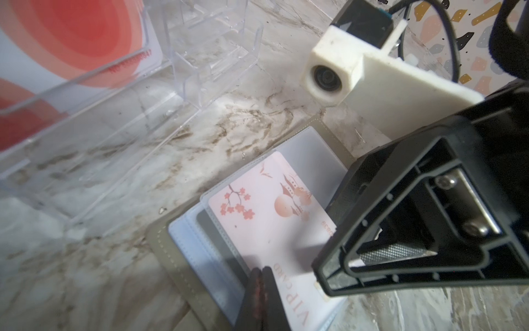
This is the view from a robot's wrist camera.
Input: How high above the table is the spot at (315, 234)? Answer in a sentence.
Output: Relative to the table, the height of the spot at (315, 234) is 0.9 inches.
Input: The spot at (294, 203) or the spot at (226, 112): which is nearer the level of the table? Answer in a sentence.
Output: Of the spot at (294, 203) and the spot at (226, 112), the spot at (226, 112) is lower.
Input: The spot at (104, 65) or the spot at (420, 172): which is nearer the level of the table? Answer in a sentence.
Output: The one that's lower is the spot at (104, 65).
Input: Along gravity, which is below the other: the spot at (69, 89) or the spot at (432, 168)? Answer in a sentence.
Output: The one that's lower is the spot at (69, 89).
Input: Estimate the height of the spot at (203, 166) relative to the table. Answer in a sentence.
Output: Relative to the table, the height of the spot at (203, 166) is 0.0 inches.
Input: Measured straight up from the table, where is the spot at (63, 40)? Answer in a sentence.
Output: Relative to the table, the height of the spot at (63, 40) is 1.8 inches.
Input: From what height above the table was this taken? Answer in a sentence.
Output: The lens's height over the table is 4.4 inches.
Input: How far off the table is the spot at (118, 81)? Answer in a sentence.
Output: The spot at (118, 81) is 1.1 inches above the table.
